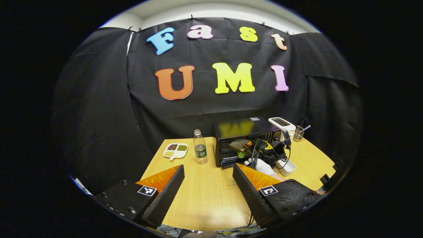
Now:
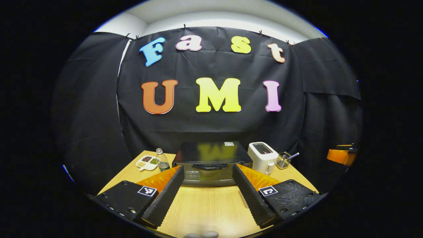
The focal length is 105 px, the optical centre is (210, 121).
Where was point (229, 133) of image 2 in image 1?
[247, 111]
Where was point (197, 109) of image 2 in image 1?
[216, 91]
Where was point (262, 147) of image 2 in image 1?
[280, 121]
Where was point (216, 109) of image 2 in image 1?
[234, 90]
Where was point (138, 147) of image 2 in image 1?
[156, 138]
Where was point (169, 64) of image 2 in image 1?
[183, 52]
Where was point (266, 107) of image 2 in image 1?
[275, 87]
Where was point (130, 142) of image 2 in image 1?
[147, 134]
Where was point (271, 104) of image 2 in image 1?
[280, 85]
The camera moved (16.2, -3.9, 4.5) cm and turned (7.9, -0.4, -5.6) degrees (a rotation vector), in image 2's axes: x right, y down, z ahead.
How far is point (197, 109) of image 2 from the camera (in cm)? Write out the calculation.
In image 1: (216, 91)
Lens distortion: too large to triangulate
Depth ≈ 72.2 cm
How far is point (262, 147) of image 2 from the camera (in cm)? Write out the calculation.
In image 1: (280, 121)
Lens distortion: too large to triangulate
Depth ≈ 50.2 cm
